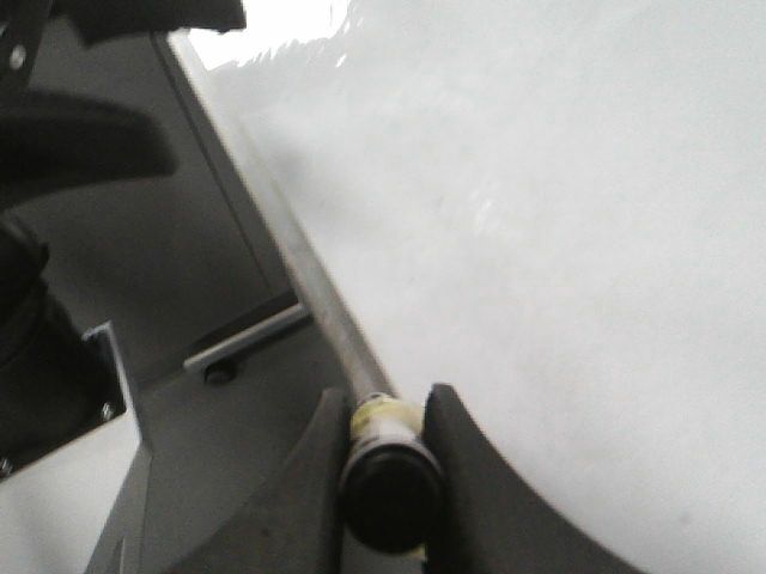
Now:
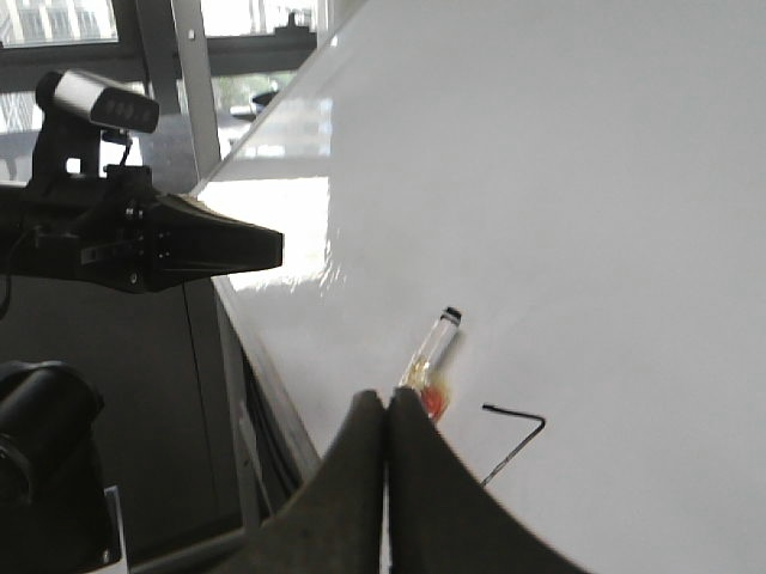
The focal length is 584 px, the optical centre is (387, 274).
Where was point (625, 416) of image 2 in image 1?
out of view
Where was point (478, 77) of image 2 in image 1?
out of view
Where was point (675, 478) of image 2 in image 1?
out of view
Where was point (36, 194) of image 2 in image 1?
out of view
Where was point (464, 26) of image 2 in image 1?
out of view
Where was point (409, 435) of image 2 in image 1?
on the gripper
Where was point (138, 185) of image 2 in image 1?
out of view
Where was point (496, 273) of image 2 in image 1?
out of view
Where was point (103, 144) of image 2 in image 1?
out of view
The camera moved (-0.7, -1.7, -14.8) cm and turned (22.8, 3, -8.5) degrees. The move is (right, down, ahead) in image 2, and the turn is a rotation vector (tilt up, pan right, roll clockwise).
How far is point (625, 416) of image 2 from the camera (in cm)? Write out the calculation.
Same point in image 1: out of view, so can't triangulate
Depth ≈ 31.2 cm
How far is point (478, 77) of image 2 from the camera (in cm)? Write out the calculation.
Same point in image 1: out of view, so can't triangulate
Depth ≈ 57.9 cm
